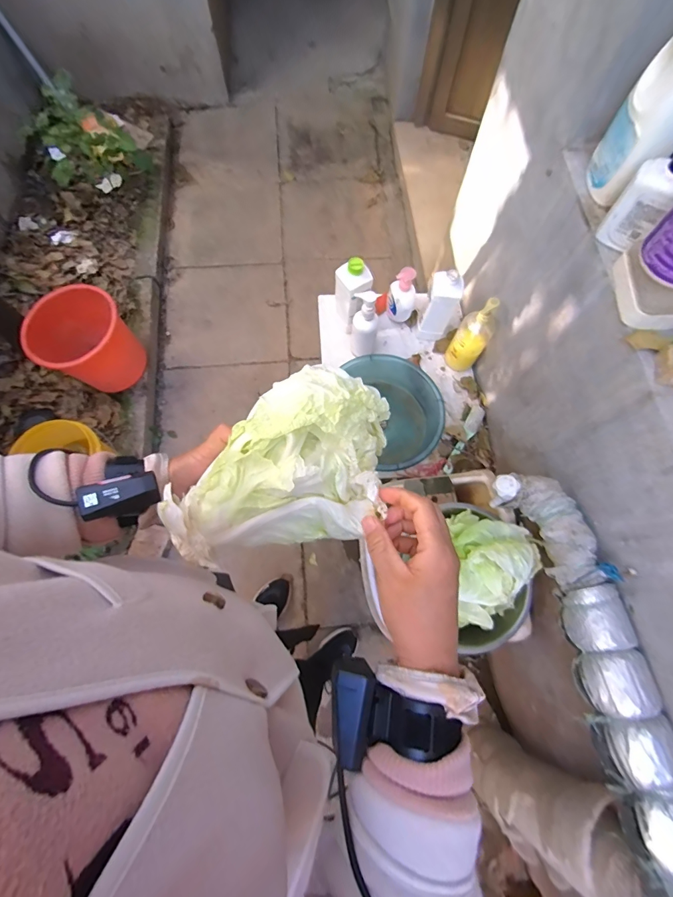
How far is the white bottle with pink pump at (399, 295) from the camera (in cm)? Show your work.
Edges: (403, 268), (400, 324)
Physical size ≈ 16.0 cm
Size in pixels = √((403 - 400)² + (324 - 268)²) = 56 px
Focal length ≈ 390 px
Depth = focal length × physical size / size in pixels = 390 × 16.0 / 56 = 111.4 cm
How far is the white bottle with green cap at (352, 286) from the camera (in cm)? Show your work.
Edges: (350, 257), (350, 332)
Physical size ≈ 20.3 cm
Size in pixels = 332 - 257 = 75 px
Depth = focal length × physical size / size in pixels = 390 × 20.3 / 75 = 105.6 cm
